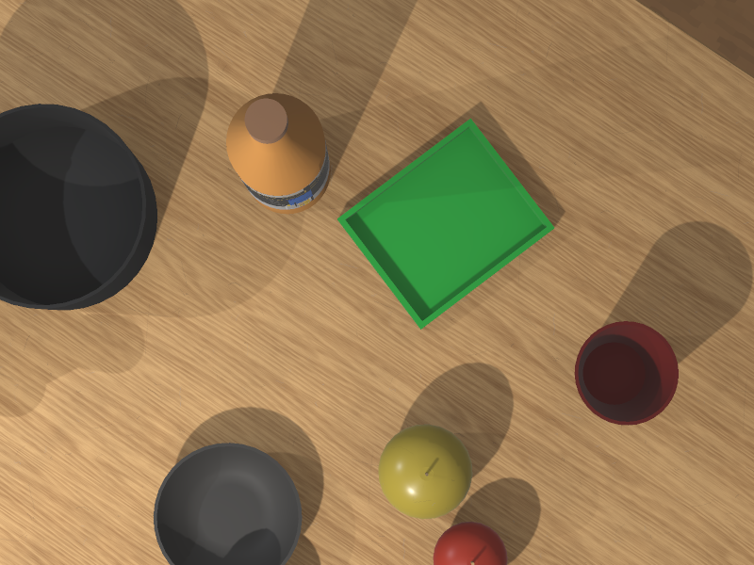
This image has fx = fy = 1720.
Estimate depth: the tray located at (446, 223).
Looking through the camera, the tray located at (446, 223) is about 1.50m away.

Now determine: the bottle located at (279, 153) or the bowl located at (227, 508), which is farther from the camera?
Measured from the camera, the farther of the bottle located at (279, 153) and the bowl located at (227, 508) is the bowl.

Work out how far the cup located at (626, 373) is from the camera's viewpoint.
The image puts the cup located at (626, 373) at a depth of 1.50m.

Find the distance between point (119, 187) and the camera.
Point (119, 187) lies at roughly 1.50m from the camera.

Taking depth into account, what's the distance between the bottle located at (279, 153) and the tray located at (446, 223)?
A straight line from the bottle located at (279, 153) to the tray located at (446, 223) would be 0.27m long.

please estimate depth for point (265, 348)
The camera is separated from point (265, 348) by 1.50m.

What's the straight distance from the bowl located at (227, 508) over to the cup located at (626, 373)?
A straight line from the bowl located at (227, 508) to the cup located at (626, 373) would be 0.37m long.

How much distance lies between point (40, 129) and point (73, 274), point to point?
In the real scene, point (40, 129) and point (73, 274) are separated by 0.13m, point to point.

